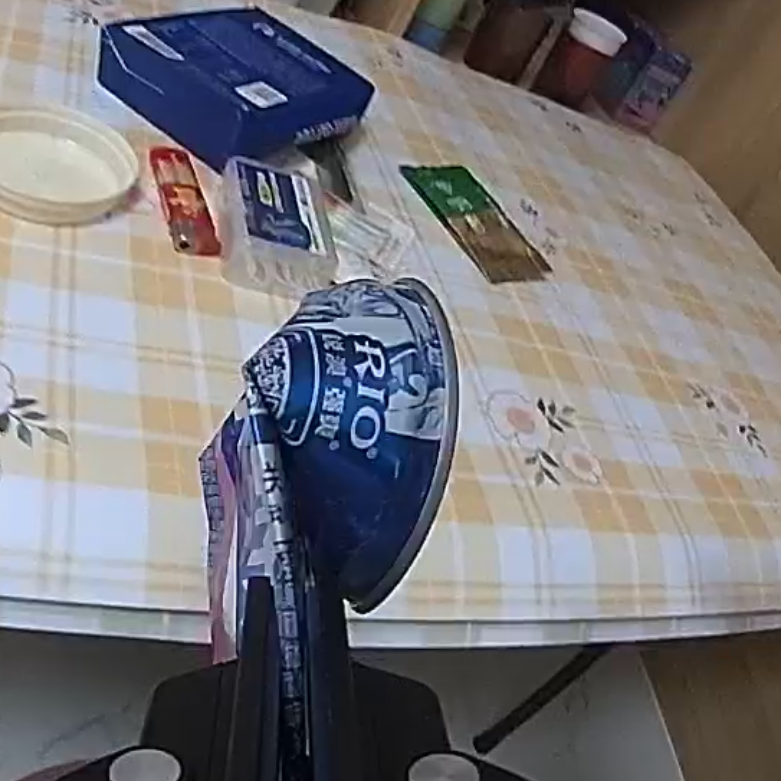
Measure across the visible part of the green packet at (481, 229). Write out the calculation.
True span ≈ 10.0 cm
Opposite edges: (429, 167), (525, 280)
Apparent span = √((525 - 429)² + (280 - 167)²) = 148 px
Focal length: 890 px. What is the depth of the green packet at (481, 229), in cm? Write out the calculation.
Depth = focal length × true span / apparent span = 890 × 10.0 / 148 = 60.1 cm
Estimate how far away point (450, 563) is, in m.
0.36
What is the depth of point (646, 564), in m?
0.40
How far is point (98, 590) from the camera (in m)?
0.30
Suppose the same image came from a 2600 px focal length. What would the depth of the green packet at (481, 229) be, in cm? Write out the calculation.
Depth = focal length × true span / apparent span = 2600 × 10.0 / 148 = 175.7 cm
